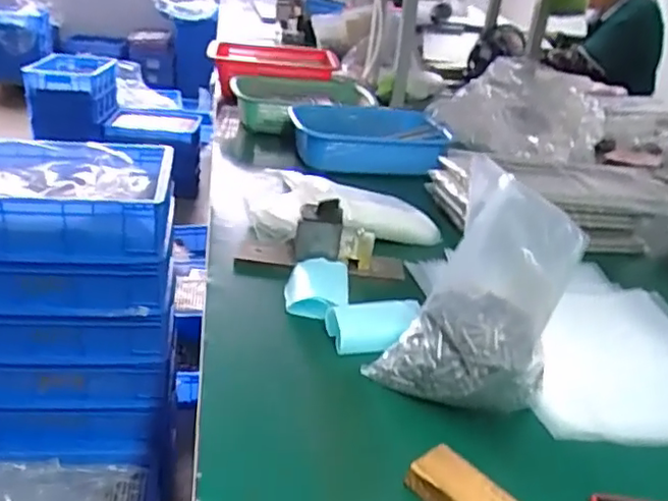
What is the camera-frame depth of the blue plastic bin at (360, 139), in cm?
118.3
